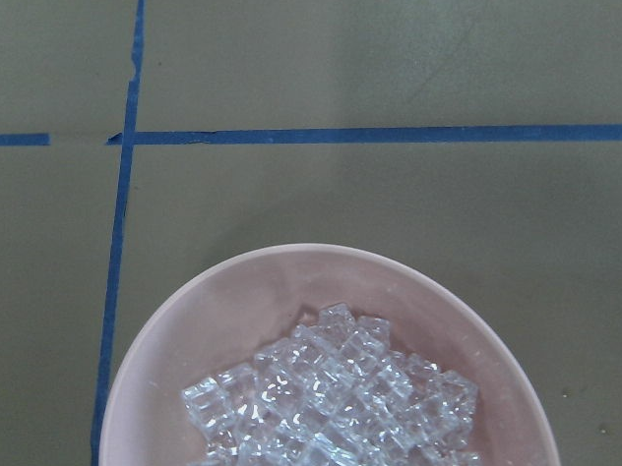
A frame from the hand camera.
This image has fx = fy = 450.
Distance of the point at (11, 368) from the lens (centimeters)? 35.0 cm
The point at (421, 27) and the point at (95, 26): which one is nearer to the camera? the point at (421, 27)
What is the distance between the camera and the point at (470, 141) (centimeters)? 28.8 cm
Is the point at (273, 306) more in the foreground than the point at (451, 324)? Yes or no? no
How far away from the viewer does the point at (212, 410) sit (centimeters)? 26.5 cm
what is distance between the point at (95, 26) and the point at (11, 368)
Report lengths in centimeters. 27.7 cm
